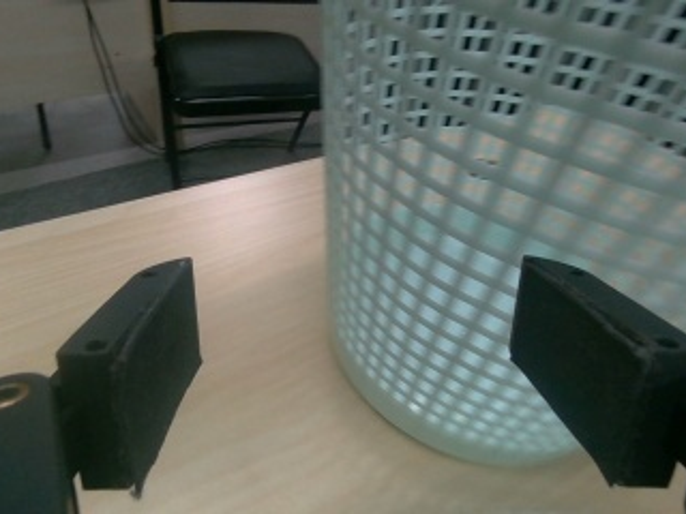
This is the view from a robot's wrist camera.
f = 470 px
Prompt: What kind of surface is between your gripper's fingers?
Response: It is a light, wood-look tabletop.

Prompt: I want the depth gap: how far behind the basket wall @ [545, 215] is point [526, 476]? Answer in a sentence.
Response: I'd say 11 cm.

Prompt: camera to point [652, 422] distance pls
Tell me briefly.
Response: 7 cm, roughly.

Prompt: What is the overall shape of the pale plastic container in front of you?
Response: Roughly cylindrical, with a rounded base

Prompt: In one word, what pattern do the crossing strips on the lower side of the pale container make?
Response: Grid

